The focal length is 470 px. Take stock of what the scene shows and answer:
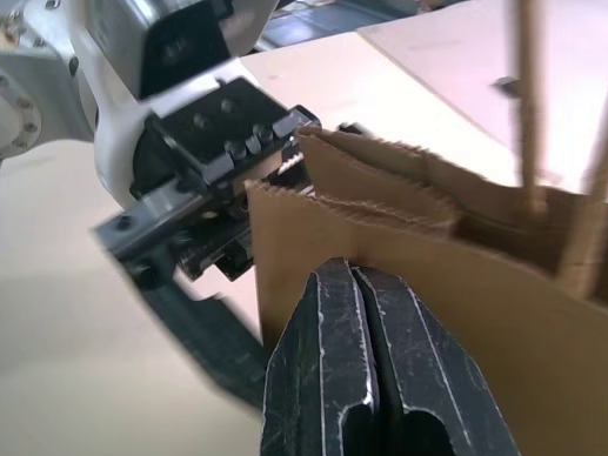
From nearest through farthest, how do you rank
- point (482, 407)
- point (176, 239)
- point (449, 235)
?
point (482, 407)
point (449, 235)
point (176, 239)

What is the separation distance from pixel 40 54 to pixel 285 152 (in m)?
0.103

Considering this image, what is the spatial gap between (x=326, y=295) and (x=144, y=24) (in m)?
0.068

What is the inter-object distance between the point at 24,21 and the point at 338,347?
180 millimetres

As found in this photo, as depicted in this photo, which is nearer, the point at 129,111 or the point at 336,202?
the point at 336,202

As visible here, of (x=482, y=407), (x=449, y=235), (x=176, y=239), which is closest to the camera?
(x=482, y=407)

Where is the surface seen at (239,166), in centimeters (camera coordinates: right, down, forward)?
(-1.9, -1.8, 13.5)

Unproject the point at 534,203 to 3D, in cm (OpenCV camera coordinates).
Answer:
(4.6, -0.5, 9.1)

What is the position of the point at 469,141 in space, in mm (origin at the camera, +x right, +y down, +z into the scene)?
(126, -66, 350)

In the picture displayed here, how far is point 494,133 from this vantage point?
0.353 meters

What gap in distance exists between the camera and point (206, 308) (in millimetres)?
130

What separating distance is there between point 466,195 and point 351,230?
0.027 m

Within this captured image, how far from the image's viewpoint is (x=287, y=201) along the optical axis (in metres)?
0.105

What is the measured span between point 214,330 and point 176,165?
4.9 centimetres

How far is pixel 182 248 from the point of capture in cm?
13.6

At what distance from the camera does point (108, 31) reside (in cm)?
11.1

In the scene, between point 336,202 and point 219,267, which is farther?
point 219,267

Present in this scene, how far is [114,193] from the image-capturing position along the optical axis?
0.538 ft

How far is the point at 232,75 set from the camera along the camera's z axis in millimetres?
154

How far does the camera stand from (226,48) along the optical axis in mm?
137

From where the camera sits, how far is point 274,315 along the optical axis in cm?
12.6

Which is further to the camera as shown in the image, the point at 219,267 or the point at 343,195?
the point at 219,267

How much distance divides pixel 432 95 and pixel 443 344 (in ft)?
1.246
